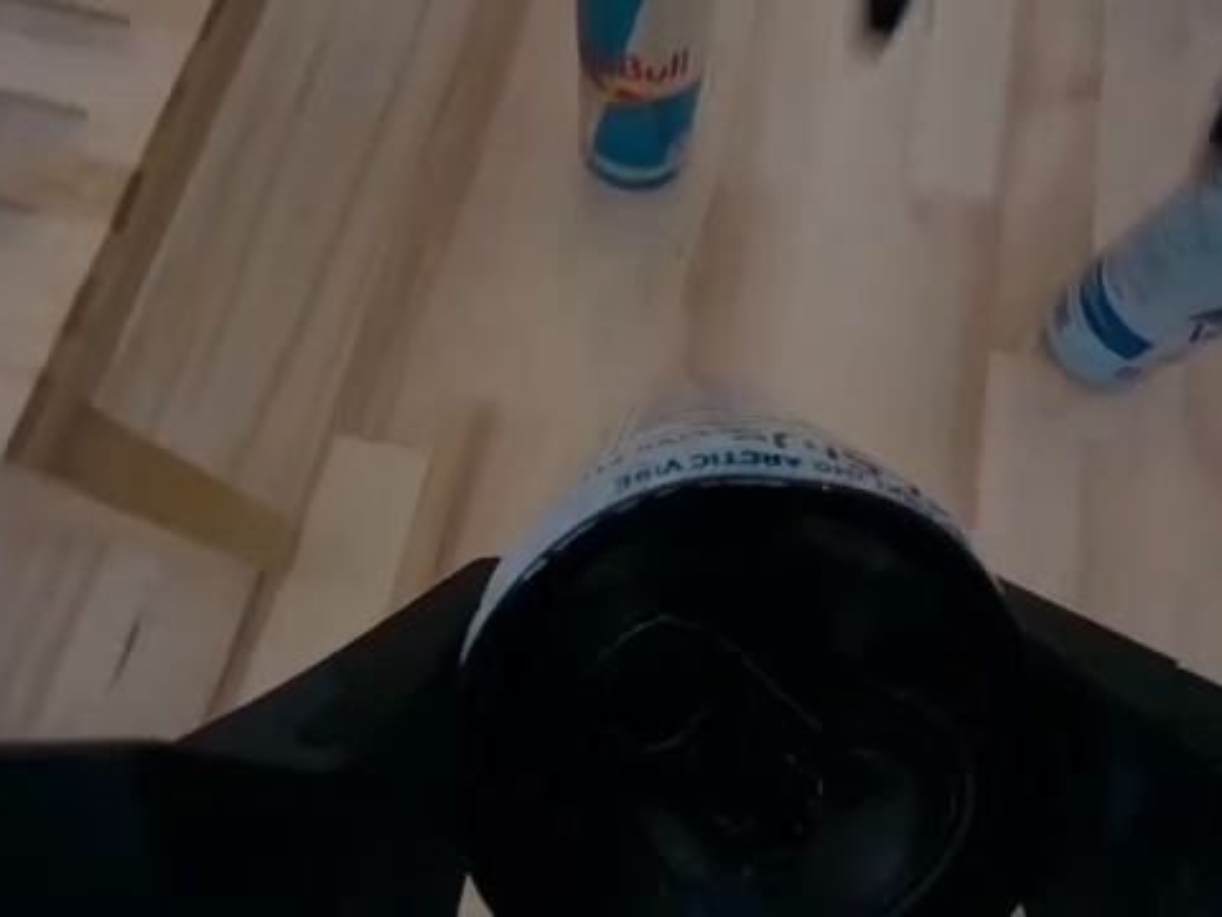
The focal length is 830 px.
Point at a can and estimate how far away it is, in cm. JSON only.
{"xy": [645, 149], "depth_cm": 35.9}
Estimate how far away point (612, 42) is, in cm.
30.2
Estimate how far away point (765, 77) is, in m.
0.415
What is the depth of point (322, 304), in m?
0.360
